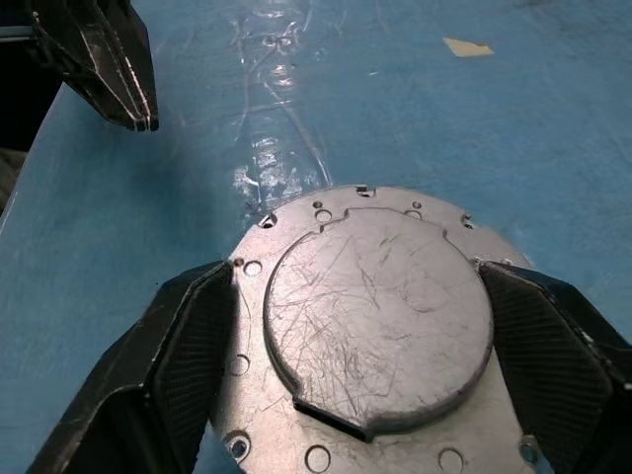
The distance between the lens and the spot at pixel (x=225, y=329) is 3.5 inches.
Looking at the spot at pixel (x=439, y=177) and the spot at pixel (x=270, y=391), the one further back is the spot at pixel (x=439, y=177).
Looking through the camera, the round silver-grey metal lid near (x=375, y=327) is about 3.3 inches away.
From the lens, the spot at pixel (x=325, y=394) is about 2.9 inches away.
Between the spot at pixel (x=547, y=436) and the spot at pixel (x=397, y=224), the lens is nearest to the spot at pixel (x=547, y=436).
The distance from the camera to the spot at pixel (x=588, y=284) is 5.9 inches.
